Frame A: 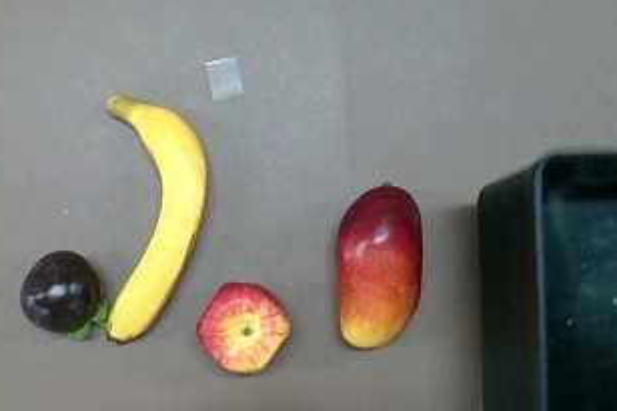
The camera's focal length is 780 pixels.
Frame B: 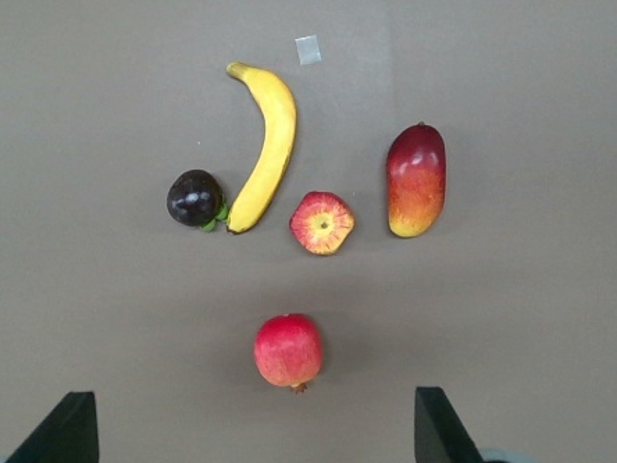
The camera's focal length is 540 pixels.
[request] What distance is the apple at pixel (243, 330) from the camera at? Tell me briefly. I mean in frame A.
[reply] Maybe 56.3 centimeters.
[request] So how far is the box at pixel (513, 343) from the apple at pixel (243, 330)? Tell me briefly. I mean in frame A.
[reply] Roughly 18.5 centimeters.
